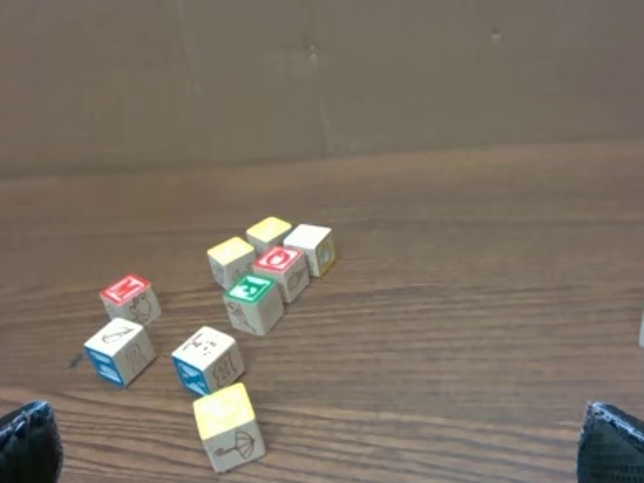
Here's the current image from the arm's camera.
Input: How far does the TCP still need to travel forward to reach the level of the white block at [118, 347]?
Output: about 21.8 cm
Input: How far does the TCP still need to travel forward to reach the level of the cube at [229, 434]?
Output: about 14.1 cm
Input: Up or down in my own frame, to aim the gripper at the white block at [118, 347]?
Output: down
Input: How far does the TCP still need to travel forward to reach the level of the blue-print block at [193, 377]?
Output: about 19.6 cm
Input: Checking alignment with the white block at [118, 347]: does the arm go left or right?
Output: left
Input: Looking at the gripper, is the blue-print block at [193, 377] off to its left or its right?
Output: left
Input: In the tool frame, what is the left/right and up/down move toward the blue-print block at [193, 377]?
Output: left by 7.8 cm / down by 14.9 cm
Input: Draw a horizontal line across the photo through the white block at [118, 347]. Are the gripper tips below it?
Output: yes
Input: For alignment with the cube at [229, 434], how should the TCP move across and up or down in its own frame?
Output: left by 4.6 cm / down by 14.1 cm
